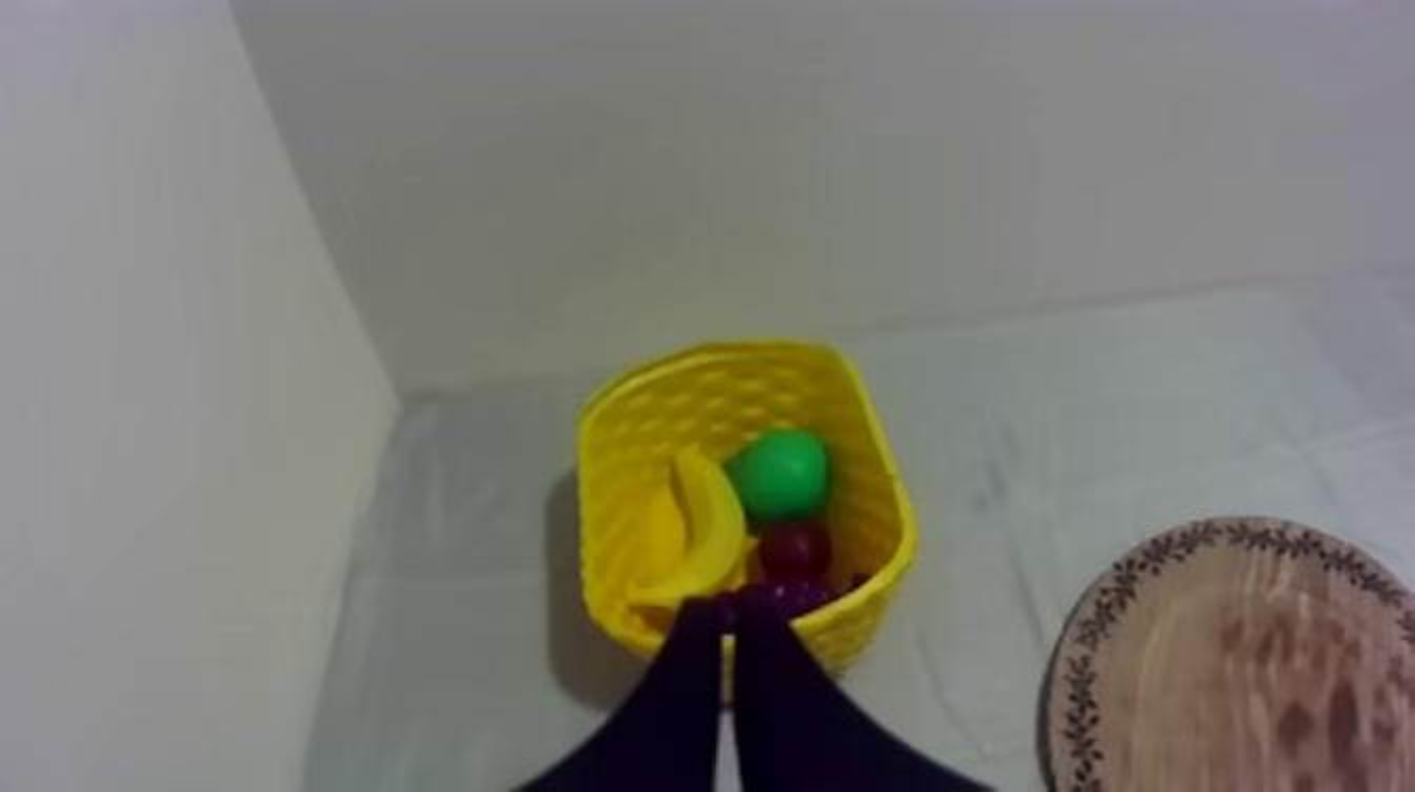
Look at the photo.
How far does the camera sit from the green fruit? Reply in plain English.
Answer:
Along the camera's viewing axis, the green fruit is 550mm out.
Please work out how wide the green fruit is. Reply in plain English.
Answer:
The green fruit measures 67mm across.
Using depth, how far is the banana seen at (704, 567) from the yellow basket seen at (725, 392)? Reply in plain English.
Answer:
Going straight from the banana seen at (704, 567) to the yellow basket seen at (725, 392) covers 129mm.
